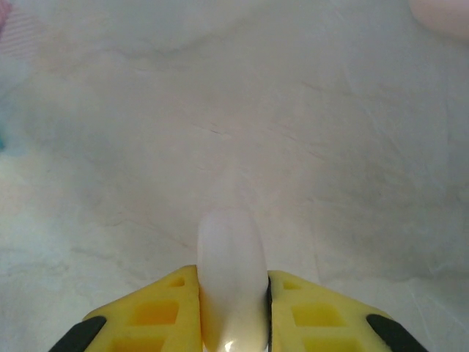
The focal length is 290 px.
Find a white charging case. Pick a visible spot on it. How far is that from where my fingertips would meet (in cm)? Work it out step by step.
Where the fingertips would meet: at (235, 285), depth ≈ 9.3 cm
White charging case: at (230, 250), depth ≈ 8.0 cm
Ahead = object depth − fingertip depth = 8.0 − 9.3 = -1.3 cm
Right of the fingertips ≈ -0.2 cm
Down from the fingertips ≈ -1.5 cm
Total distance = √(ahead² + right² + down²) = √((-1.3)² + (-0.2)² + (-1.5)²) = 2.0 cm
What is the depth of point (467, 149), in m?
0.123
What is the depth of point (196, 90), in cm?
21.5
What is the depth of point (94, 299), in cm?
24.1
